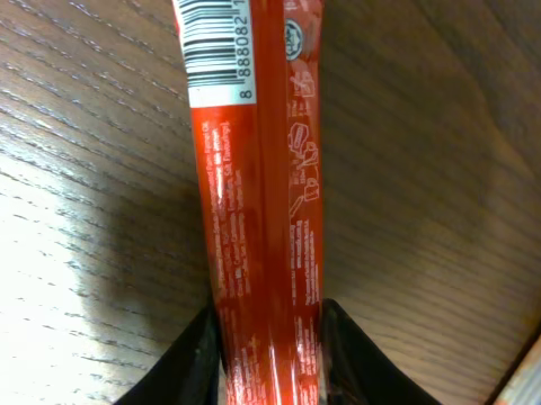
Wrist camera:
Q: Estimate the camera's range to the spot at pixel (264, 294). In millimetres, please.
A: 83
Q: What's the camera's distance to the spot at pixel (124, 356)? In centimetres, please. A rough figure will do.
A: 9
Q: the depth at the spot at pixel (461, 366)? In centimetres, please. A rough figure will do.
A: 13
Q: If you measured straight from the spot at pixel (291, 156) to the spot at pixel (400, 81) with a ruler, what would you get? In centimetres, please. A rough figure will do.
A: 4
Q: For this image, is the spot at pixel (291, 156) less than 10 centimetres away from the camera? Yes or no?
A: Yes.
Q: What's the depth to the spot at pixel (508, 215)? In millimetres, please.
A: 119
